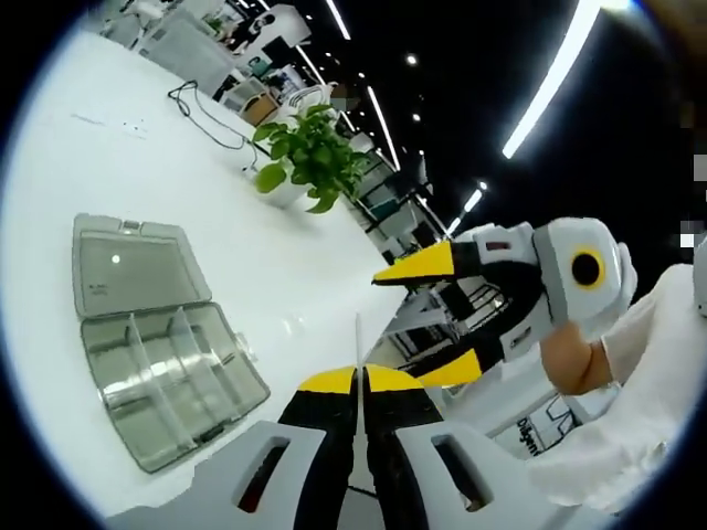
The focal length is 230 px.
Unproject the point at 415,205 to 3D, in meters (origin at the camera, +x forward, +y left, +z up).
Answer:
(5.384, -1.372, 1.398)

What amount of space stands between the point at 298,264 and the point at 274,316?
20.6 cm

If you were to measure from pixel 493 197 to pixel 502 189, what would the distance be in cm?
37.8

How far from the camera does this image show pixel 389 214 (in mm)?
2084

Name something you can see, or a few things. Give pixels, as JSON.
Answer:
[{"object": "clear divider", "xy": [356, 337]}, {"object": "open plastic box", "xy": [133, 265]}]

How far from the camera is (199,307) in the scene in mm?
193

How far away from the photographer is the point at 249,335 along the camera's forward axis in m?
0.279

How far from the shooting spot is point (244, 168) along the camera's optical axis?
1.919ft

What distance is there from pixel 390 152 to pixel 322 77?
271.5 centimetres

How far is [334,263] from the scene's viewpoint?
2.480ft

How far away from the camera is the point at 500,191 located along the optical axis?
3438 mm

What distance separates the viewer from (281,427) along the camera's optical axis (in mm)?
55

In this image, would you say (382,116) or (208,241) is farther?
(382,116)

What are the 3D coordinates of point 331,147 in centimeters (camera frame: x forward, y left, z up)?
(55.5, 7.1, 30.6)

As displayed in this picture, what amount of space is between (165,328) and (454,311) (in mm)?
3420

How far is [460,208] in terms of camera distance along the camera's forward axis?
4978 millimetres

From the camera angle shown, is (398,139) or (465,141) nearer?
(465,141)

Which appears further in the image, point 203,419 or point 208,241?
point 208,241
